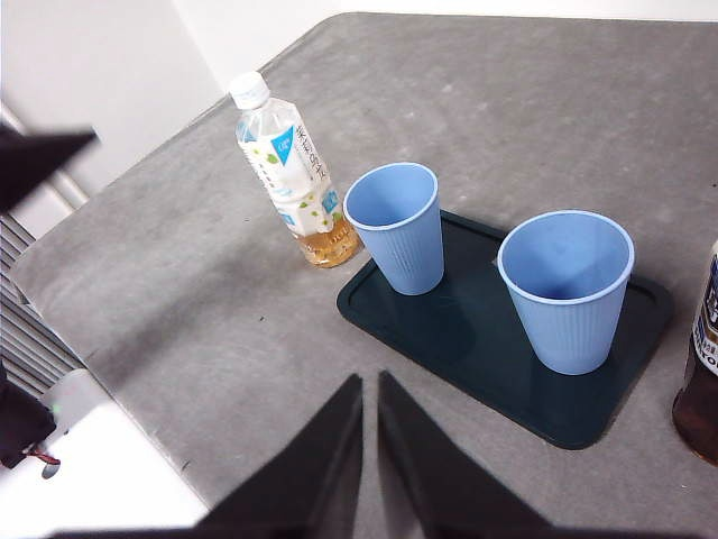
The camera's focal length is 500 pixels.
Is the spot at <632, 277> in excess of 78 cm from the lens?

nope

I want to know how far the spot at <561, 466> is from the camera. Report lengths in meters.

0.350 m

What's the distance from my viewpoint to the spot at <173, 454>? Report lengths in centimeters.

45.0 cm

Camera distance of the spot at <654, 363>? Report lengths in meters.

0.377 m

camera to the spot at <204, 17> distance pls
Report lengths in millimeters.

1260 mm

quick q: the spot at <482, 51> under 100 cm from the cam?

yep

